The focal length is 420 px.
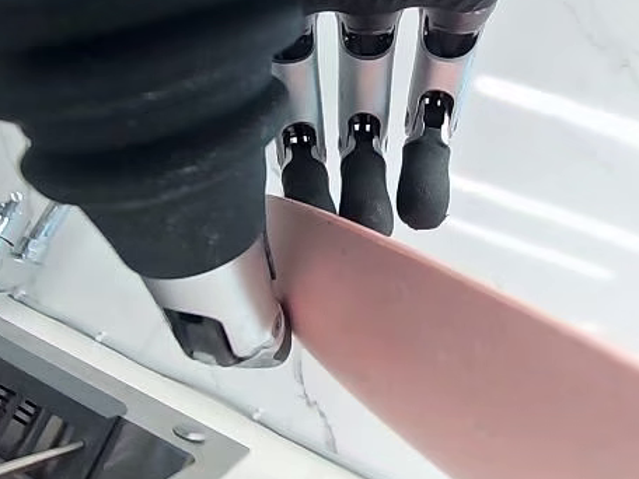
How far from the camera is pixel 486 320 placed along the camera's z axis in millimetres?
80

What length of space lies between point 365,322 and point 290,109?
8.3 centimetres

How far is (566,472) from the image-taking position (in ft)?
0.246

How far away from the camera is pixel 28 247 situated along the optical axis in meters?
0.472

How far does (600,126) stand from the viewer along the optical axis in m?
0.398

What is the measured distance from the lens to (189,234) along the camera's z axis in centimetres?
6.1

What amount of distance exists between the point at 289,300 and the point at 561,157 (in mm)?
392

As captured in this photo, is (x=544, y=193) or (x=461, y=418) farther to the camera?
(x=544, y=193)

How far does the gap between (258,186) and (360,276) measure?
3.8 centimetres

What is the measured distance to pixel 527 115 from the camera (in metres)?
0.407

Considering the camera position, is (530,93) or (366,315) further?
(530,93)

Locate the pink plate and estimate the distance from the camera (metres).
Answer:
[484,392], 0.081 metres

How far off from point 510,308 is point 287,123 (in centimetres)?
10.1

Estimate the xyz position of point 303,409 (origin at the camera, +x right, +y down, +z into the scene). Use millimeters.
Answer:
(-16, 168, 428)

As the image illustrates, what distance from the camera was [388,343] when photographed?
0.091m

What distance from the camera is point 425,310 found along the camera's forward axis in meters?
0.087

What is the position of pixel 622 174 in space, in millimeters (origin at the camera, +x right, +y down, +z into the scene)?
(283, -61, 395)

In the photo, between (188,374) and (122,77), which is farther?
(188,374)
